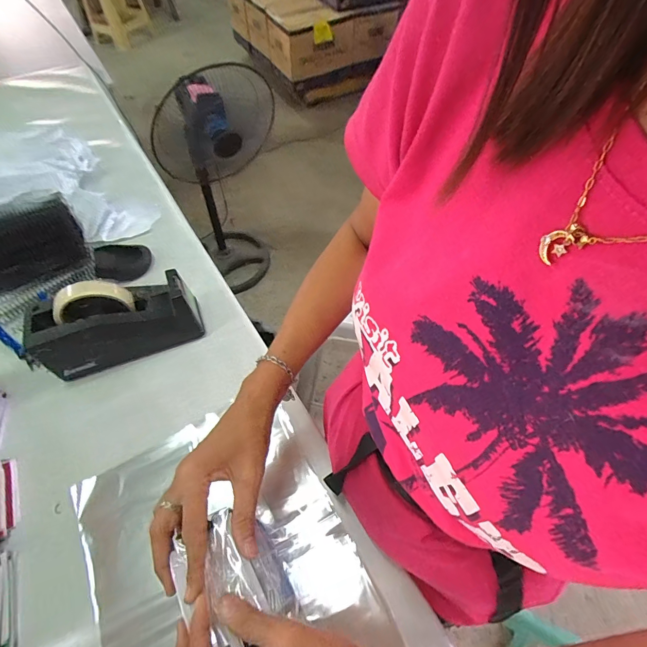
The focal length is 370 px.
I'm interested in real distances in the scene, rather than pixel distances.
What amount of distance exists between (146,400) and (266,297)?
1101 millimetres

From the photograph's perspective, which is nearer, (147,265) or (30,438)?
(30,438)

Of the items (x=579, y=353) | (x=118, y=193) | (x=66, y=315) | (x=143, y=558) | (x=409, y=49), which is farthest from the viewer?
(x=118, y=193)

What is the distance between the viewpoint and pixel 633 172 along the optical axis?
0.127m

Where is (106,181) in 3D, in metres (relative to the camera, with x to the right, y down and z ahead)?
(-0.429, -0.281, 0.728)

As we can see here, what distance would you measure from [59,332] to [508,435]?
0.497 meters

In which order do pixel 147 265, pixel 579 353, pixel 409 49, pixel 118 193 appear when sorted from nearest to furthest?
1. pixel 579 353
2. pixel 409 49
3. pixel 147 265
4. pixel 118 193

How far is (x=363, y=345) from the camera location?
0.269m

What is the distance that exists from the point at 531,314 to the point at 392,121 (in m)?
0.151

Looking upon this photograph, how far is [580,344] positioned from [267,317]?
54.65 inches

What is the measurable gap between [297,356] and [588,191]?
272 mm

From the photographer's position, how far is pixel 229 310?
58.0 cm

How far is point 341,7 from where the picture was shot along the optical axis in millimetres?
1778

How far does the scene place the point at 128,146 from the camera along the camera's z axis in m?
0.805

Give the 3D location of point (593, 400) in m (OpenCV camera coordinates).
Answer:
(0.113, 0.032, 0.154)

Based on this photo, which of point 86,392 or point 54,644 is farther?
point 86,392

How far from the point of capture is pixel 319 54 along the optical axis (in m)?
1.895

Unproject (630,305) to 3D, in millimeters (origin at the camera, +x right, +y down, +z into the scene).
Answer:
(115, -7, 137)

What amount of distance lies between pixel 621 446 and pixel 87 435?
20.85 inches

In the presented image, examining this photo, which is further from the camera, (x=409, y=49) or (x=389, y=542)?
(x=389, y=542)

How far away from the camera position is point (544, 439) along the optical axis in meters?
0.173

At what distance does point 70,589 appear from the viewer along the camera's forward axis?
0.381m

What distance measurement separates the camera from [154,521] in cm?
29.0
